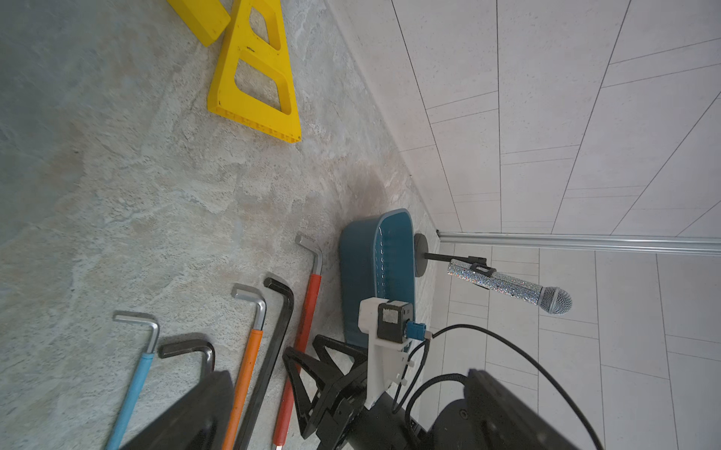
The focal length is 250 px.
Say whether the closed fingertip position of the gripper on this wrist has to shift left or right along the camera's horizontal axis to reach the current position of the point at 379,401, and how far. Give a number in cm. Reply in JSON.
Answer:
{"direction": "right", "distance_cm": 3.0}

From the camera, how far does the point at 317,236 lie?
32.8 cm

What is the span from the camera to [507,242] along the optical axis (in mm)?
827

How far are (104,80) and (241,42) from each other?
10.3 cm

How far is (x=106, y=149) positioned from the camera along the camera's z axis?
154mm

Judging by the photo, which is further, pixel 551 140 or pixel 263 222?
pixel 551 140

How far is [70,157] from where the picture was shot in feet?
0.465

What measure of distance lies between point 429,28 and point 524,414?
0.429 meters

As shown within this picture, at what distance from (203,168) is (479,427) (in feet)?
0.752

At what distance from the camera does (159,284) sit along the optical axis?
180mm

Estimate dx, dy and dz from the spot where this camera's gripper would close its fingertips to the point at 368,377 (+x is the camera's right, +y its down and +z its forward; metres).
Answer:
(0.017, 0.078, 0.150)

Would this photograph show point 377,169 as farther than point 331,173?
Yes

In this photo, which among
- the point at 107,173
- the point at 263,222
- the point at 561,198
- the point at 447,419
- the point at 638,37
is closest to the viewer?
the point at 107,173

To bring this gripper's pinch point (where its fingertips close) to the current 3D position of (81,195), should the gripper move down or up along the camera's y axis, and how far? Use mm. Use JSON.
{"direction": "up", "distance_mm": 73}

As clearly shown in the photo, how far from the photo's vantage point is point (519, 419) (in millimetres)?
65

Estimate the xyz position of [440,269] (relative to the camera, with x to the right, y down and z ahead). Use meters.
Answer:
(0.322, 0.115, 0.905)

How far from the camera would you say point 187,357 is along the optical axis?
197mm

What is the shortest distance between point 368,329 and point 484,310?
27.31 inches

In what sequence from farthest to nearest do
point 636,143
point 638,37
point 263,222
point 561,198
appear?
point 561,198 → point 636,143 → point 638,37 → point 263,222

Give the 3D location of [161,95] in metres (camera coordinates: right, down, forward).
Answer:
(-0.133, -0.093, 0.177)

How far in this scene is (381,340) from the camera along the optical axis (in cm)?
25.4

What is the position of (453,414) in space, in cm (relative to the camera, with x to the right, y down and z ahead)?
(7.9, 12.9, 19.4)

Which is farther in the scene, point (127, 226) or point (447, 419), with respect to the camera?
point (447, 419)

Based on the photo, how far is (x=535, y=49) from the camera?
0.343 metres

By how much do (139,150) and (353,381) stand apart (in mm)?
252

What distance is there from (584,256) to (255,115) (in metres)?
0.939

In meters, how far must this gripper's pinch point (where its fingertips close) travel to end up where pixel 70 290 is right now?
0.168
